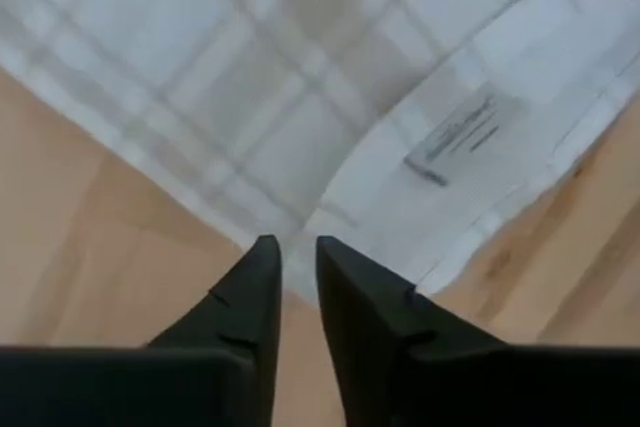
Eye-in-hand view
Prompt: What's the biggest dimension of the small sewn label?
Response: 4.5 cm

